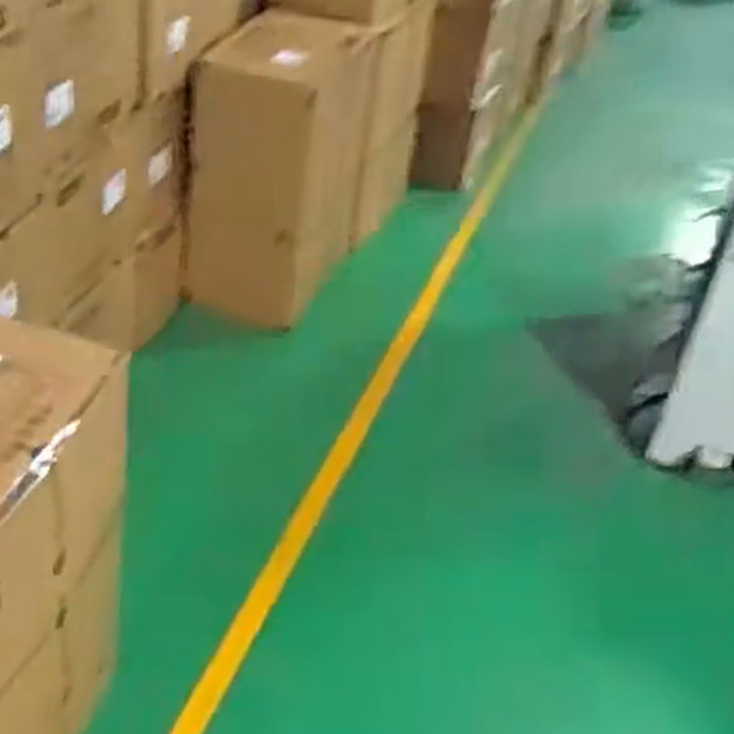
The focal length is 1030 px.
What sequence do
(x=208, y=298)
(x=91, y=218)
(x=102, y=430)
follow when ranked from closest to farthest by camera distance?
(x=102, y=430) < (x=91, y=218) < (x=208, y=298)

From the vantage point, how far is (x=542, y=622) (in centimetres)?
202.0

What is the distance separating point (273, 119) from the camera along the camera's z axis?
2.684 m

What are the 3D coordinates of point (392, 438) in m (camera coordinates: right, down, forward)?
(0.058, 0.176, 2.546)

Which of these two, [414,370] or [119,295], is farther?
[414,370]

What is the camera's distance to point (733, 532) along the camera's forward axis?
2467 millimetres

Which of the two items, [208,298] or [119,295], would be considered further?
[208,298]

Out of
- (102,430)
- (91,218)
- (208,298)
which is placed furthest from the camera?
(208,298)

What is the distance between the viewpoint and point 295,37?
8.736 feet

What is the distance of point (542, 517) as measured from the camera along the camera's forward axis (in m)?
2.404

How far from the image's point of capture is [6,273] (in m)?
1.850

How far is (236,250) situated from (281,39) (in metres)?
0.565

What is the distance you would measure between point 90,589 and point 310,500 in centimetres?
80.5

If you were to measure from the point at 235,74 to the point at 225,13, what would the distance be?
184 mm

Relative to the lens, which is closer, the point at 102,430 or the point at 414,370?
the point at 102,430

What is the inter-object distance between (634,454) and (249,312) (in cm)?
108.6

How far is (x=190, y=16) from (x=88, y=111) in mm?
467

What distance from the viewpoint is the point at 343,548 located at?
7.013 ft

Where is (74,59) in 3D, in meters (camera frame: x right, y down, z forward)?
(-0.573, -0.605, 1.970)

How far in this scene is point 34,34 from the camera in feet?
5.911

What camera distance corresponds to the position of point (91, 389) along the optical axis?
1379 millimetres

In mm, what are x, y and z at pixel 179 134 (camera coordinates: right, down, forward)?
(-473, -584, 2555)

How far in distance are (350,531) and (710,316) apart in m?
1.002
